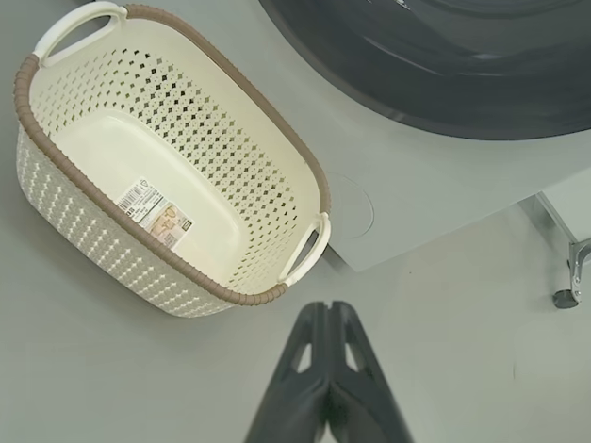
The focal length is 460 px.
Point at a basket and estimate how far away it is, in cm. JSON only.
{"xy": [171, 175], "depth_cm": 55.4}
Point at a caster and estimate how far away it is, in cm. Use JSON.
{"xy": [565, 298], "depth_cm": 118.0}
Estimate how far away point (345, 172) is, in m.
0.566
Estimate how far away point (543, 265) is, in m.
1.229
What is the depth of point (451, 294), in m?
0.883
